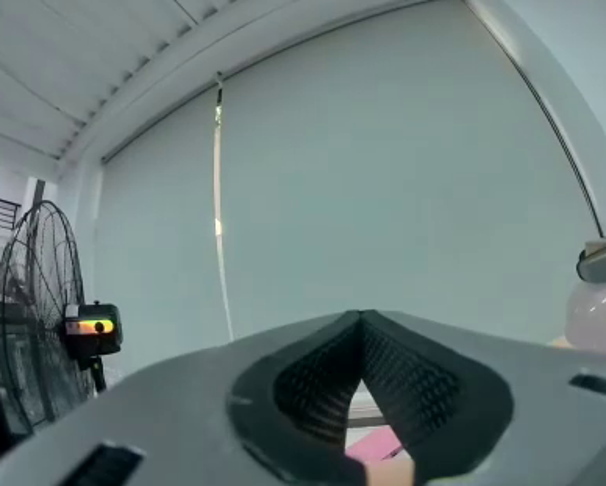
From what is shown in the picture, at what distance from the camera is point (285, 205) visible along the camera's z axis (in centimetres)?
113.0

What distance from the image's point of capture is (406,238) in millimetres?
874

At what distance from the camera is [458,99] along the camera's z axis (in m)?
0.786

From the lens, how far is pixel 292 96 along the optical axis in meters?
1.181

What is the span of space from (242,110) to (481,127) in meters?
1.352

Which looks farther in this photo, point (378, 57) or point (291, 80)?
point (291, 80)

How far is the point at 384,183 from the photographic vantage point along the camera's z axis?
3.032ft

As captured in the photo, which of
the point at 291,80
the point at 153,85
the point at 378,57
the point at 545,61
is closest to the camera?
the point at 545,61

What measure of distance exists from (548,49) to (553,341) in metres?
1.239

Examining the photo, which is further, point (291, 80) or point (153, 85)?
point (153, 85)

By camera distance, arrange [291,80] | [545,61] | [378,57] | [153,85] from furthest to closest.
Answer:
[153,85] > [291,80] > [378,57] > [545,61]

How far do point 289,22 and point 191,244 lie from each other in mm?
1518

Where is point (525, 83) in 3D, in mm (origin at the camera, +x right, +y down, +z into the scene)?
(1042, -732, 633)

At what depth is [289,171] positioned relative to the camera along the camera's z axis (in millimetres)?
1137

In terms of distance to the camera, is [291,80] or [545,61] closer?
[545,61]

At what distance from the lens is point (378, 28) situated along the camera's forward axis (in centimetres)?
97.9

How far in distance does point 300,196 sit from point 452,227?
68.3 centimetres

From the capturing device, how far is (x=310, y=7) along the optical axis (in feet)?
3.363

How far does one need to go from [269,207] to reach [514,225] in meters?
1.099

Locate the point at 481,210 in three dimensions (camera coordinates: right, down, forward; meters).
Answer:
(0.691, -0.105, 0.745)

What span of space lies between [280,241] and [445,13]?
1.632 meters

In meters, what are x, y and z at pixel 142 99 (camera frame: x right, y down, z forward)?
(-1.406, -1.108, 1.625)

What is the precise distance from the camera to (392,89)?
3.044 ft
